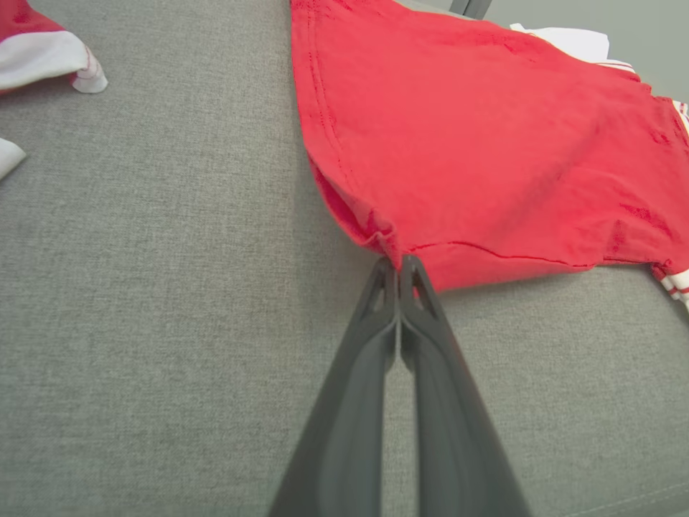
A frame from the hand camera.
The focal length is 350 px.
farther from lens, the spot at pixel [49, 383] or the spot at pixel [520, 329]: the spot at pixel [520, 329]
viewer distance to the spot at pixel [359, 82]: 25.0 cm
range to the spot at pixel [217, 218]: 18.8 cm
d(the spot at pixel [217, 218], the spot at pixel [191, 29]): 16.0 cm
